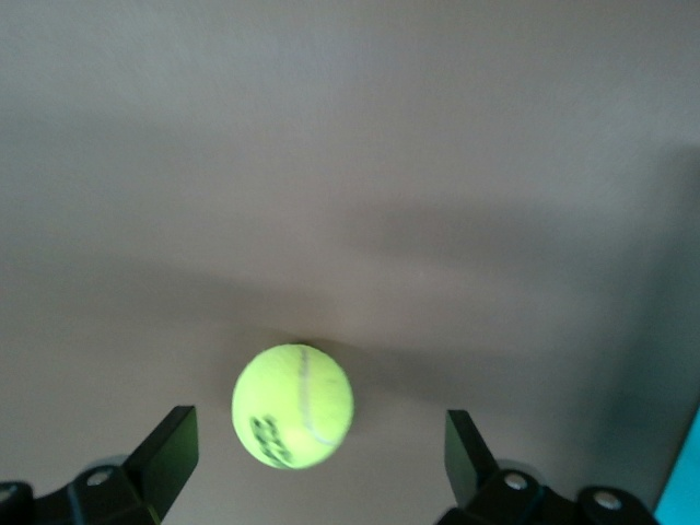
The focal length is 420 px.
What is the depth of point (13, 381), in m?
0.282
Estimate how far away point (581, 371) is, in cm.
26.4
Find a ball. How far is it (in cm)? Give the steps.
Pixel: (293, 406)
Edges: (293, 343), (293, 468)
Size in the image = 468 - 343 = 125 px
True size ≈ 6.4 cm
Depth = focal length · true size / size in the image = 420 · 6.4 / 125 = 21.5 cm
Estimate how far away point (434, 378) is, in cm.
26.9
